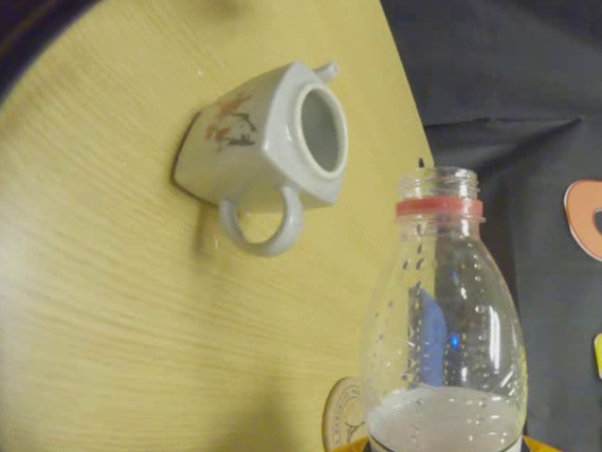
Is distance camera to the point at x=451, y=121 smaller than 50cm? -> No.
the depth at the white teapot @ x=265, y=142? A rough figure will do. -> Approx. 13cm.
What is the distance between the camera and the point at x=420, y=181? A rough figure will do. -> Approx. 11cm.
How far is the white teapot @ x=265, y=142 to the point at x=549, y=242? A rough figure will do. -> Approx. 78cm.
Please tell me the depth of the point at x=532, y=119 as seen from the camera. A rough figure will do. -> Approx. 94cm.
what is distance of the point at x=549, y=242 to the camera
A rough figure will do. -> Approx. 64cm.
